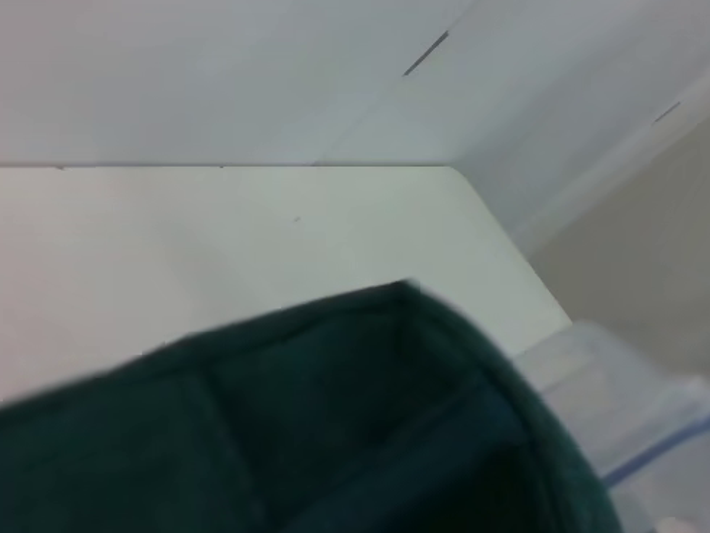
### please estimate depth for the point at 373,15
A: 51.4 cm B: 26.8 cm
A

### Where along the depth axis is the point at 257,177, counting from the camera?
A: 60.7 cm B: 101.5 cm
A

### Which is nearer to the camera, would you say: the point at 657,338 or the point at 193,116?
A: the point at 657,338 B: the point at 193,116
B

### Which of the point at 63,261 and the point at 603,164 is at the greater distance from the camera?
A: the point at 603,164 B: the point at 63,261
A

### How far from the camera would you say the point at 581,142 is?
A: 106.5 cm B: 63.4 cm
A

